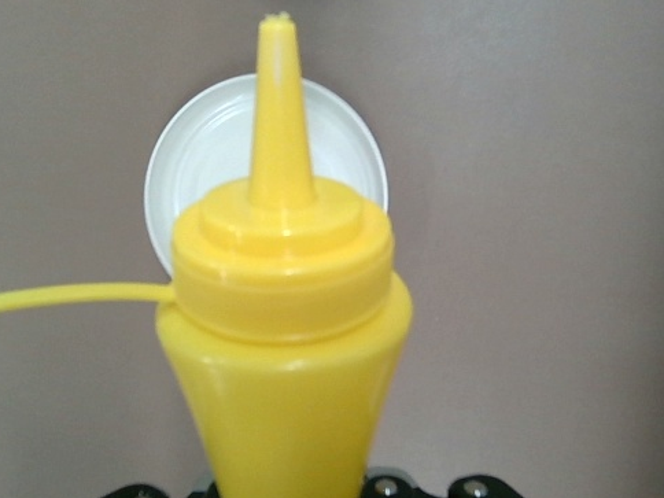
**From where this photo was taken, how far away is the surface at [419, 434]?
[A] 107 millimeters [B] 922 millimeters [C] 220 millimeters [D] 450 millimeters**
[D]

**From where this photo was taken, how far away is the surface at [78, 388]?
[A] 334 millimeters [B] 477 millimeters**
[B]

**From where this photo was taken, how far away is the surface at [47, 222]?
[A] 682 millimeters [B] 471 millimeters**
[B]

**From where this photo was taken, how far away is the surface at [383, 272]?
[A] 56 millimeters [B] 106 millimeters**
[B]

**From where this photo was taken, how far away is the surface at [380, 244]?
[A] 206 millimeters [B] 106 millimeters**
[B]

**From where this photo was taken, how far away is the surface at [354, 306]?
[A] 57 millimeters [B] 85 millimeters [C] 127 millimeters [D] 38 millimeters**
[B]

